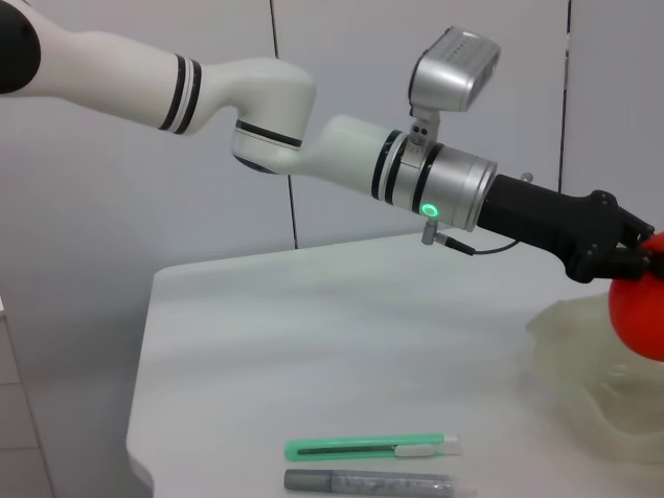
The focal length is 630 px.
Work out how much farther the surface at <259, 191> lies from the camera than the plate near <584, 363> does. -> 33.9 centimeters.
Depth reading at the surface at <523, 211>? -> 45.3 centimeters.
If I'm looking through this camera, how far away is the art knife near <369, 448>? -> 45.9 centimeters.
Of the surface at <74, 47> and the surface at <170, 429>, which is a longer way from the camera? -> The surface at <170, 429>.
Need the closer of the surface at <428, 157> and the surface at <112, 460> to the camera. -> The surface at <428, 157>.
Would you say the surface at <486, 279> lies more than 30 centimeters from where the camera is? (yes/no) -> Yes.
